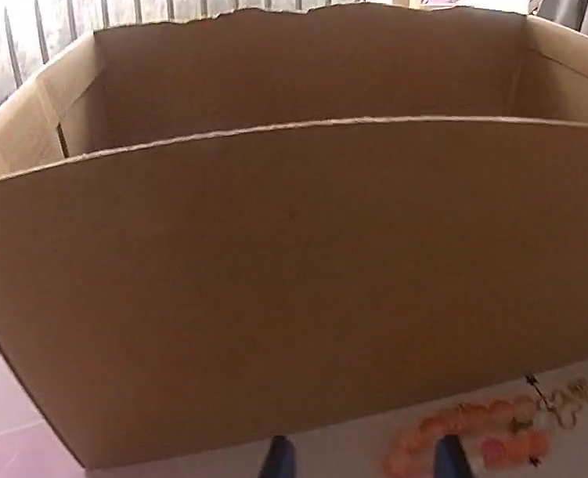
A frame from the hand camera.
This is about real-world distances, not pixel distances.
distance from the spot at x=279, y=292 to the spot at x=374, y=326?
The distance is about 3.2 cm.
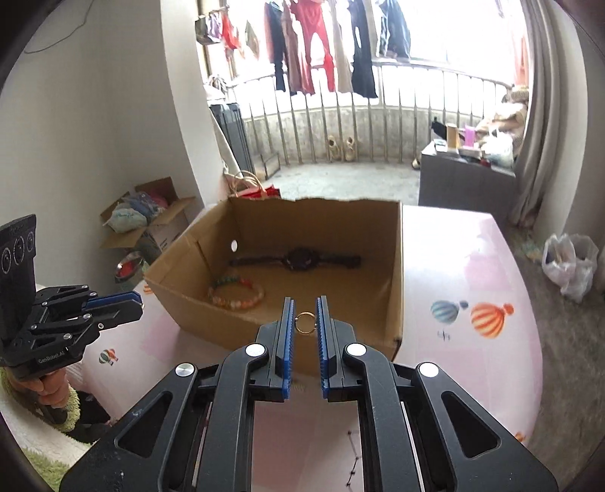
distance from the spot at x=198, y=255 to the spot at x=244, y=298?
The distance is about 10.3 cm.
